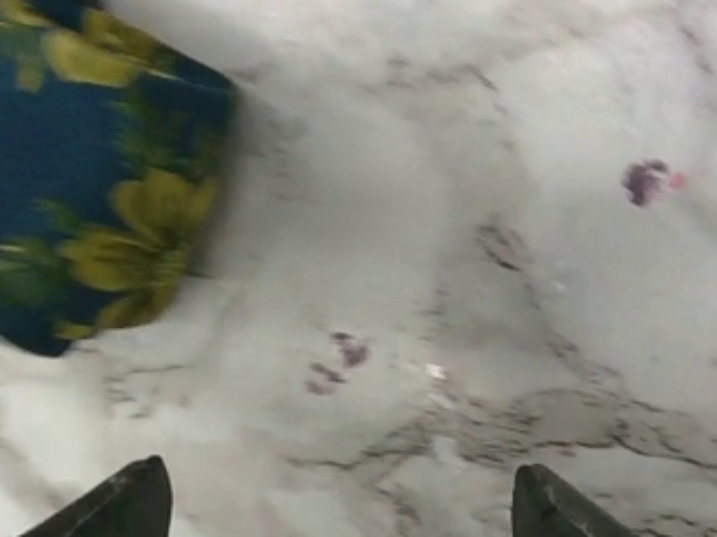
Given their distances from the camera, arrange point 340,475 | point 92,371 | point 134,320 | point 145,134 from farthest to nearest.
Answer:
point 92,371
point 340,475
point 134,320
point 145,134

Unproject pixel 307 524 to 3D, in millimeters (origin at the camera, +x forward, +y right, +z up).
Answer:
(226, -14, -68)

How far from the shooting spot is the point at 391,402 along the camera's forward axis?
212mm

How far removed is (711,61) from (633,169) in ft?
0.082

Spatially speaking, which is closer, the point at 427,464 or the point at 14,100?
the point at 14,100

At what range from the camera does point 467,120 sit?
19.7 centimetres

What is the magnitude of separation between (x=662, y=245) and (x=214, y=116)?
0.318 feet

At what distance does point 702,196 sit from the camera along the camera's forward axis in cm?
17.8

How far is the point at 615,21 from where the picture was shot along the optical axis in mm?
182

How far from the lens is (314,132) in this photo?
21.4 centimetres

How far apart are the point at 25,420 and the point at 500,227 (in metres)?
0.162

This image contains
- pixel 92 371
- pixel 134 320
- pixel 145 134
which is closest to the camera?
pixel 145 134

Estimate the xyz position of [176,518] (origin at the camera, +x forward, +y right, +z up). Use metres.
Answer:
(0.245, -0.053, -0.072)

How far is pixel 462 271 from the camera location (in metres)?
0.201

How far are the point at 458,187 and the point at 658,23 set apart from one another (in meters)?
0.053

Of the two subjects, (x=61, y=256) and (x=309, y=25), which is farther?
(x=309, y=25)

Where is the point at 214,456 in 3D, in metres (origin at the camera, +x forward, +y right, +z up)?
(0.237, -0.040, -0.052)

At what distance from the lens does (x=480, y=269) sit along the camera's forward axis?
0.199m

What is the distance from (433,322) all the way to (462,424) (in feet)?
0.083

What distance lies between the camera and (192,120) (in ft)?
0.594

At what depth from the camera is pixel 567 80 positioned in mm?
187

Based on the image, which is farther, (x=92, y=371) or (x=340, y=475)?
(x=92, y=371)
